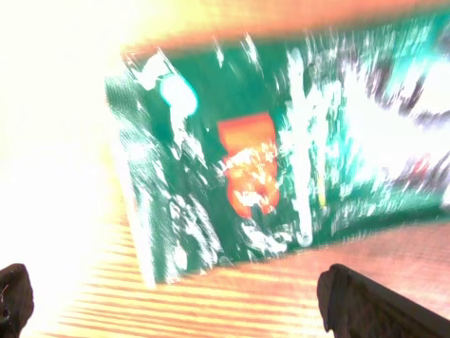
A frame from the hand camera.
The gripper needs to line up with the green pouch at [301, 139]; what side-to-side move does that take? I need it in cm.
6.8 centimeters right or so.

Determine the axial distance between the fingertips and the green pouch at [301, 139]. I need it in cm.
It's 9.4 centimeters.

